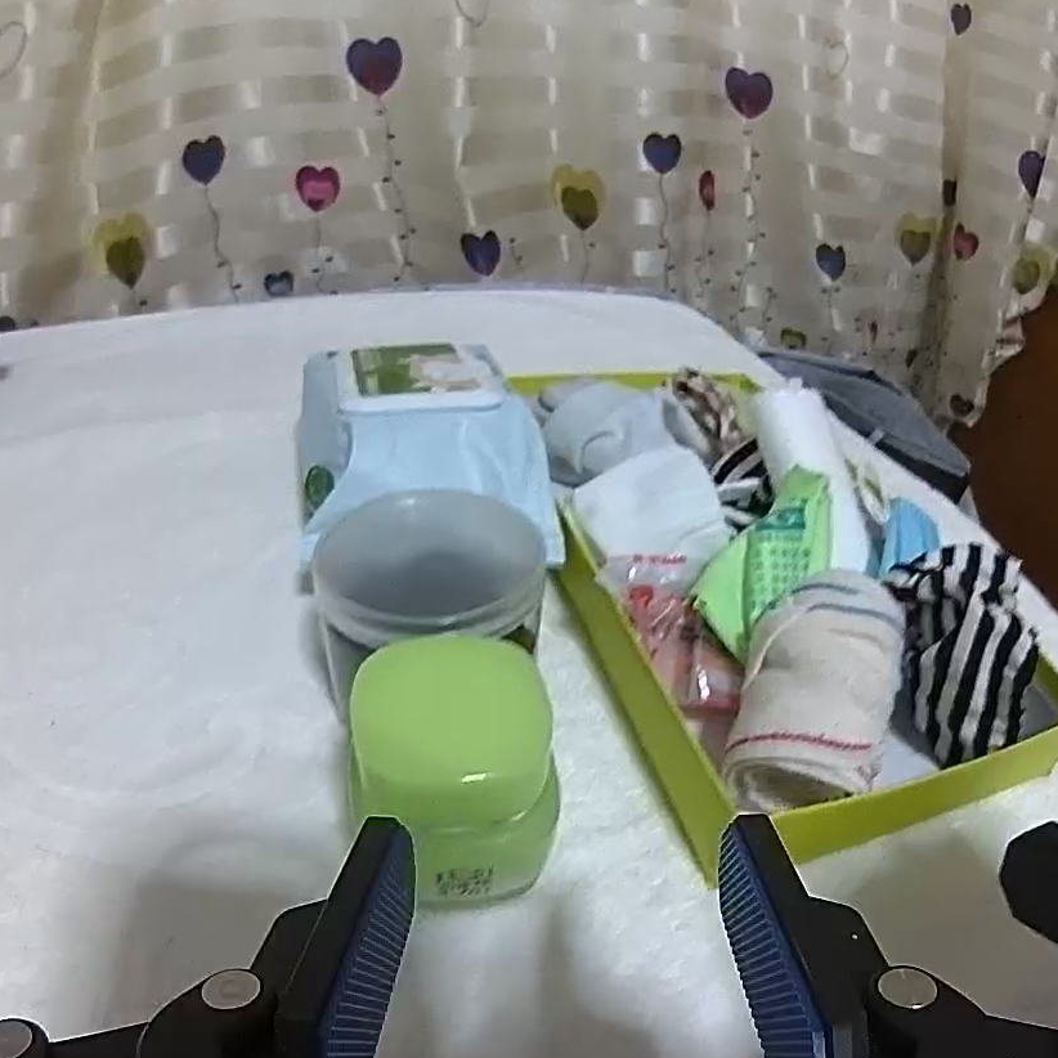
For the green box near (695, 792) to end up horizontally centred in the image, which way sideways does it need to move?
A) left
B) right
A) left
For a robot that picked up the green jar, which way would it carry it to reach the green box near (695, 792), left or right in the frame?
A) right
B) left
A) right
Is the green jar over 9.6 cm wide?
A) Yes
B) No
B) No
